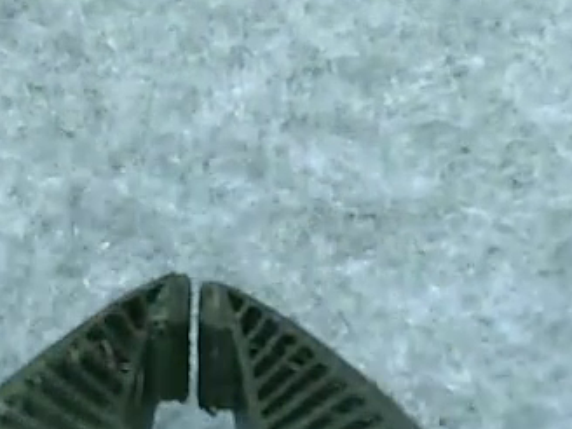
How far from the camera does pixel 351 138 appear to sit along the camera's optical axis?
5.58 inches

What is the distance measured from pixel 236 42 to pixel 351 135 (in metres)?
0.028

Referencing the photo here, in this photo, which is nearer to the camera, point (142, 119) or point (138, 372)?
point (138, 372)

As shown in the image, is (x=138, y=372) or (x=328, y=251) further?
(x=328, y=251)

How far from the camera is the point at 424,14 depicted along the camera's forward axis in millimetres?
142

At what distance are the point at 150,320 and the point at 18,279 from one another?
4.3 centimetres

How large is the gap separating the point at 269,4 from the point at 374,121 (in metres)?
0.030

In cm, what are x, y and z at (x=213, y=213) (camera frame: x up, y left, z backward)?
(0.0, 1.3, -14.2)

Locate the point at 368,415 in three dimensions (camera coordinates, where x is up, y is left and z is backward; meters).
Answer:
(-0.024, -0.010, -0.097)

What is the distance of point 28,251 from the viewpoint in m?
0.144

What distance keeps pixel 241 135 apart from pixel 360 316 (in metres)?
0.038

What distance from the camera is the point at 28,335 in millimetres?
143

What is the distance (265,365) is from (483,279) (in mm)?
47

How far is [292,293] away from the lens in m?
0.140

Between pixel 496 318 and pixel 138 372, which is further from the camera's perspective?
pixel 496 318

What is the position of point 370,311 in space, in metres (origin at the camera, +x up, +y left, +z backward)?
(-0.017, -0.015, -0.139)

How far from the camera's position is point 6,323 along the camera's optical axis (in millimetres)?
144

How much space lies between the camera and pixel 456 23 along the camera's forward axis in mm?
142

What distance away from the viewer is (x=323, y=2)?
14.4 cm

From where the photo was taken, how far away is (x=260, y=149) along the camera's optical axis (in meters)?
0.143
